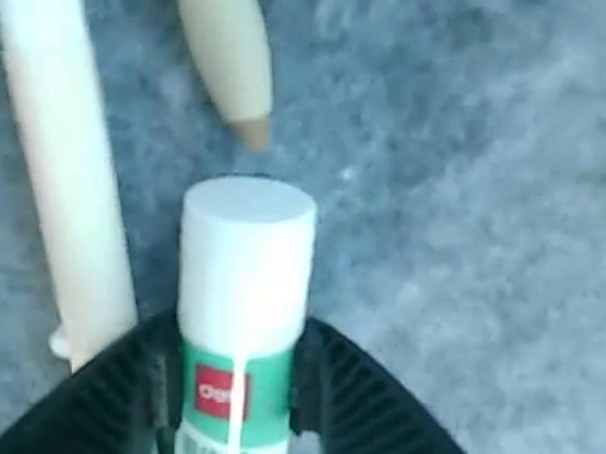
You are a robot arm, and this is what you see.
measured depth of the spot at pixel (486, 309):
128 millimeters.
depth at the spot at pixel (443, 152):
115 millimeters.
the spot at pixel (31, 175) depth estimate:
109 millimeters.
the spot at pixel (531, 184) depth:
118 millimeters.
